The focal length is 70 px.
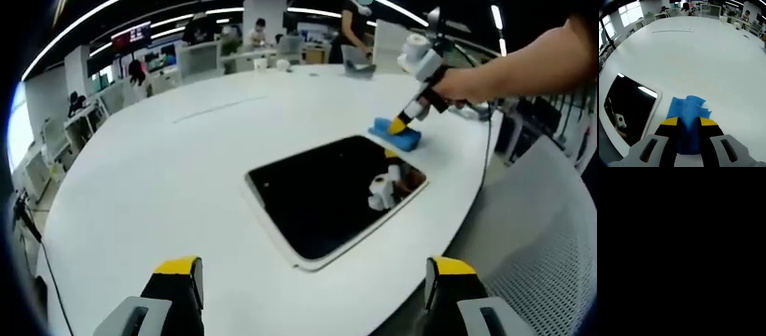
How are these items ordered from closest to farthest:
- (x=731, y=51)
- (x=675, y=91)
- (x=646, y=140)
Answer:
(x=646, y=140) → (x=675, y=91) → (x=731, y=51)

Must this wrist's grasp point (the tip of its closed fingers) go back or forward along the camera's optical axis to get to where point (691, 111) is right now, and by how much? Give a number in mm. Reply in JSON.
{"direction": "back", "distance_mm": 22}

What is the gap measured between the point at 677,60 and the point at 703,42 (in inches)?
5.56

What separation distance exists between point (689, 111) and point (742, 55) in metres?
0.289

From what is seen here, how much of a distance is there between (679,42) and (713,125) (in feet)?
0.930

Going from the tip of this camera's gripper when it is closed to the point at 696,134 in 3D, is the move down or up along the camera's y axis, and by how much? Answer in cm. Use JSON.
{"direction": "down", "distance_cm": 1.8}

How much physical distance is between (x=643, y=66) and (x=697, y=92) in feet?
0.606

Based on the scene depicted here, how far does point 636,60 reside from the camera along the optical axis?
0.770 ft

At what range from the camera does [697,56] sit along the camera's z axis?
20.5 cm

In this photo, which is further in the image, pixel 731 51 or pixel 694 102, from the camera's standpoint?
pixel 731 51

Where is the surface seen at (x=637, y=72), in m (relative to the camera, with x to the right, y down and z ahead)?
(-0.142, -0.034, 0.198)

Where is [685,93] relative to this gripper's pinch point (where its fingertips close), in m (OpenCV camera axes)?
(-0.009, -0.037, 0.025)

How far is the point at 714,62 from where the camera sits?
187mm

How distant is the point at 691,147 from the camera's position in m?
0.078

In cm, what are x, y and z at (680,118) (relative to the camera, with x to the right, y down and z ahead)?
(-0.4, 5.2, 10.2)

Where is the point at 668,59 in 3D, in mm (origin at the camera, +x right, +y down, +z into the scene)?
(-42, -71, 208)

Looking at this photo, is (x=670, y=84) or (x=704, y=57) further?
(x=704, y=57)

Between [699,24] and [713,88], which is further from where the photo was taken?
[699,24]

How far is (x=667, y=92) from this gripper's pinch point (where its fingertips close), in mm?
68

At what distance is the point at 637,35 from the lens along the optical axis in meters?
0.447

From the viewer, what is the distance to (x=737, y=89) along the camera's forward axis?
0.463 feet

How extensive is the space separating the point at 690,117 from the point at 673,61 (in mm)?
156

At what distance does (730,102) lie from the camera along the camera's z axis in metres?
0.130

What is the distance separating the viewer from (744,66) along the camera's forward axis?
0.570 ft

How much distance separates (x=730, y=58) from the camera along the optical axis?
0.194 meters

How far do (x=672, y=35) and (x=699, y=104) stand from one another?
338mm

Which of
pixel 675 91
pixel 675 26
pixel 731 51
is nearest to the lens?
pixel 675 91
